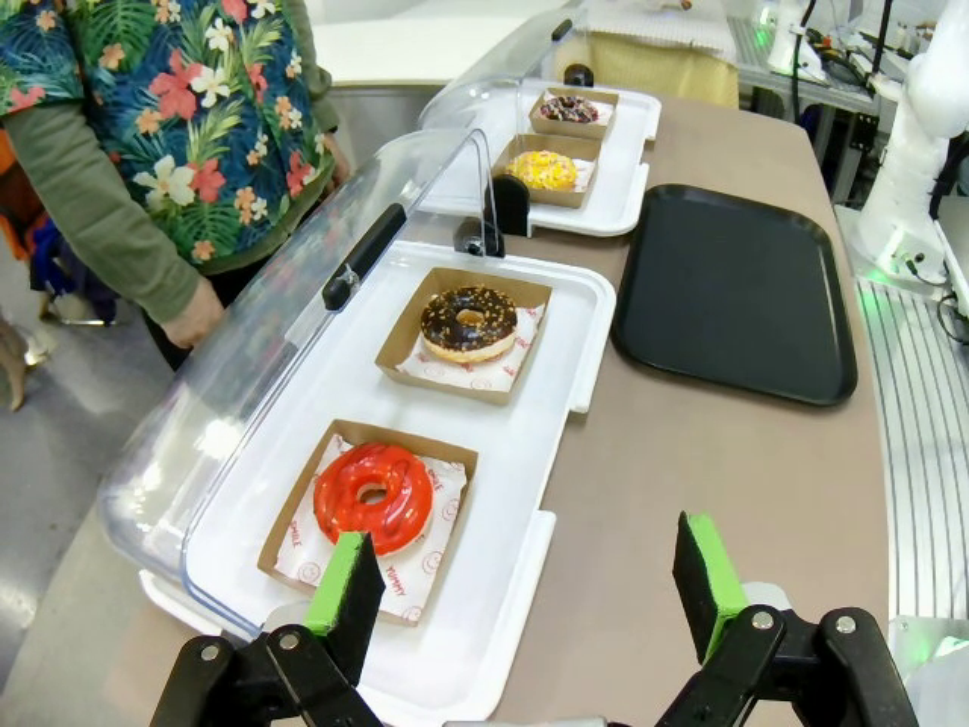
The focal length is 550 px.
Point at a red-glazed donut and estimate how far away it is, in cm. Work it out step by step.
Pixel: (368, 468)
Endpoints: (314, 499), (432, 499)
Size in pixels = 432 - 314 = 118 px
Actual size ≈ 9.0 cm
Distance from the camera = focal length * actual size / size in pixels = 550 * 9.0 / 118 = 41.9 cm
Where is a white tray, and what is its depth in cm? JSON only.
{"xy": [435, 673], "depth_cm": 33.7}
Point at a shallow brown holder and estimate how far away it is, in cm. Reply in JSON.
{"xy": [526, 294], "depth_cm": 55.5}
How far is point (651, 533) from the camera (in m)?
0.40
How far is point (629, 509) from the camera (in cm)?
41.6
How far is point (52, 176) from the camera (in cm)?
41.8
